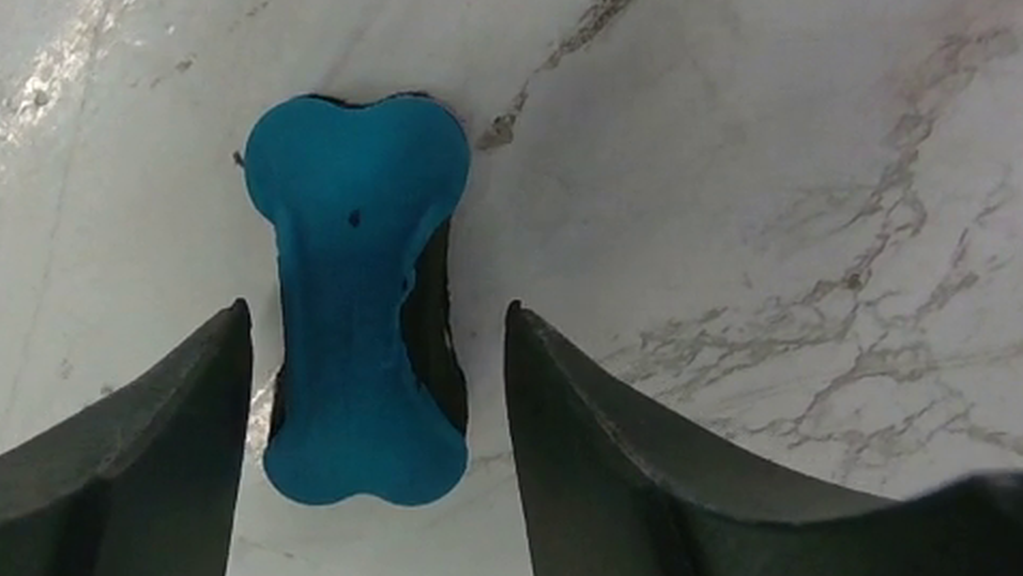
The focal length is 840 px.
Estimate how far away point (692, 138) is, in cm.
15.5
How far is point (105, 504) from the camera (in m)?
0.071
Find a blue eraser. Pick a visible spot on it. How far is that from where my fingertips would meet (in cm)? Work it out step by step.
Where the fingertips would meet: pixel (376, 329), depth ≈ 14.9 cm
Blue eraser: pixel (352, 234), depth ≈ 13.9 cm
Ahead = object depth - fingertip depth = 13.9 - 14.9 = -1.0 cm
Right of the fingertips ≈ -0.4 cm
Down from the fingertips ≈ -1.7 cm
Straight-line distance = √(ahead² + right² + down²) = √((-1.0)² + (-0.4)² + (-1.7)²) = 2.0 cm
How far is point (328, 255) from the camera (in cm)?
14.0
